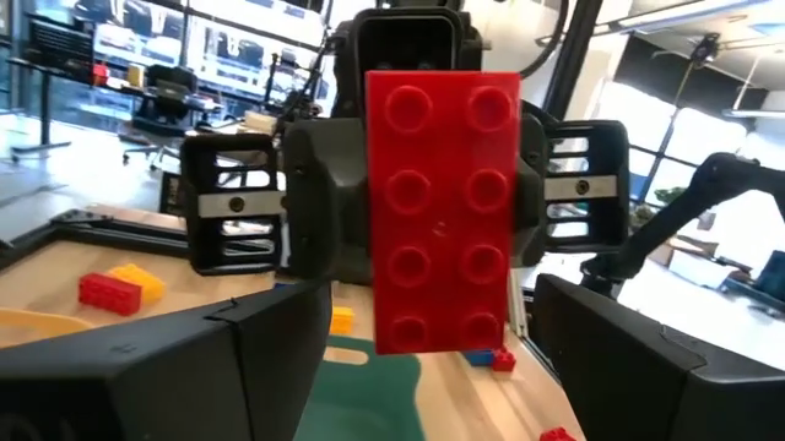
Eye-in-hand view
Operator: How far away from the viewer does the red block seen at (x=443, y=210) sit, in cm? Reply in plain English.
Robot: The camera is 9.2 centimetres from the red block seen at (x=443, y=210).
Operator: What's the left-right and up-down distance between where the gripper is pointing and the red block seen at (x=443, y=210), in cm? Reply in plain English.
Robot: Move the gripper 0.1 centimetres right and 2.7 centimetres up.
